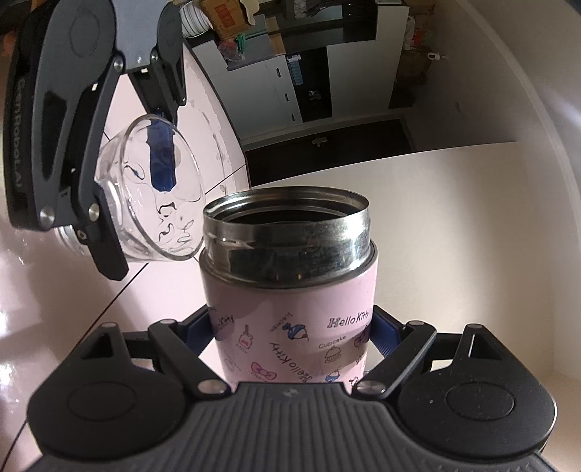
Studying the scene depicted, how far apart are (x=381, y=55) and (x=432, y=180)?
55.08 inches

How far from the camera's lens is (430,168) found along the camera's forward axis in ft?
4.31

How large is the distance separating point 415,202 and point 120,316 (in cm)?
141.1

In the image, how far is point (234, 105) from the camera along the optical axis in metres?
2.24

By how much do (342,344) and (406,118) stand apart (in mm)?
3293

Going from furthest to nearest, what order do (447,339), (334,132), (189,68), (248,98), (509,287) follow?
(334,132) > (248,98) > (509,287) > (189,68) > (447,339)

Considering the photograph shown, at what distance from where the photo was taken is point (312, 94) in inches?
100.99

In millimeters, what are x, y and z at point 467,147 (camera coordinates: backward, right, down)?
(-1289, 1045, -576)

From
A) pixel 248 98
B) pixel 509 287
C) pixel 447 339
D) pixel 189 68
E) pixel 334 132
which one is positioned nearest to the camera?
pixel 447 339

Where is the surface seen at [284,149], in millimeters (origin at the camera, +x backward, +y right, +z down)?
(-2967, -85, -1078)

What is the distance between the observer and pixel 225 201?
11.9cm

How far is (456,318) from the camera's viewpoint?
1204mm

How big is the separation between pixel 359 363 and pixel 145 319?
0.17m

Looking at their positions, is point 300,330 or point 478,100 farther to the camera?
point 478,100

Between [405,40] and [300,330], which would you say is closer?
[300,330]

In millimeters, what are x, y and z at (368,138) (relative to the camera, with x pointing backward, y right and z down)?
(-2840, 870, -1205)

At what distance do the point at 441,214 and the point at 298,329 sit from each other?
1443 millimetres

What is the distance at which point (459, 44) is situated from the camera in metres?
1.36

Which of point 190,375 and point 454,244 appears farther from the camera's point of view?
point 454,244

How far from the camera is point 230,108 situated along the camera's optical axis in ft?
7.37

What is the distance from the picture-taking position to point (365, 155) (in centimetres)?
280.7

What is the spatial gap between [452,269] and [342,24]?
210.2 cm

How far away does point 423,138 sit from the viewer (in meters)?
2.61
